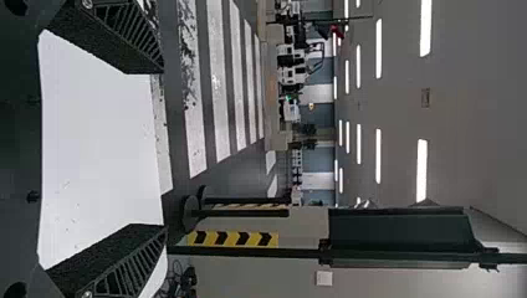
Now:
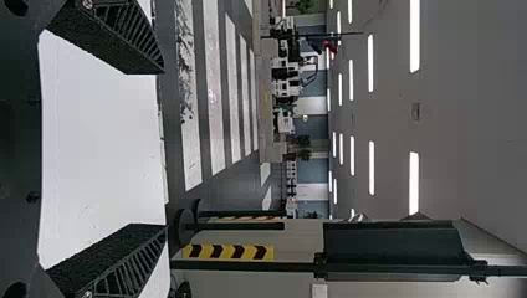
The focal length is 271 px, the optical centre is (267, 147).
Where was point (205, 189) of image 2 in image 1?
[210, 176]
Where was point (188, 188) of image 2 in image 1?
[192, 174]
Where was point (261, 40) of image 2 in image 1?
[267, 26]
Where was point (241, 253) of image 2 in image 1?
[246, 240]
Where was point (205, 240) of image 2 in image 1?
[210, 226]
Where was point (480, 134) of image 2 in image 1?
[493, 120]
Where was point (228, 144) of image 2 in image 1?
[232, 132]
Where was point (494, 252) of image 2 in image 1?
[505, 240]
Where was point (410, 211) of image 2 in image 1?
[418, 198]
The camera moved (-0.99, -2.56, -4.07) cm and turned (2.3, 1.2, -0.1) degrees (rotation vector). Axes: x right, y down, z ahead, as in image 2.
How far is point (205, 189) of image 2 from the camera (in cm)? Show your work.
In image 1: (210, 176)
Lens distortion: small
With the camera's turn undone = (210, 176) rotated by (-2.3, -1.2, 0.1) degrees = (204, 187)
Shift in y = 187 - 189 = -2 px, too small to triangulate
Depth by eye ~ 296.7 cm
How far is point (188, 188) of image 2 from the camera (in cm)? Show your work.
In image 1: (192, 174)
Lens distortion: small
With the camera's turn undone = (192, 174) rotated by (-2.3, -1.2, 0.1) degrees = (185, 185)
Shift in x = 185 - 188 = -3 px, too small to triangulate
Depth by eye ~ 252.3 cm
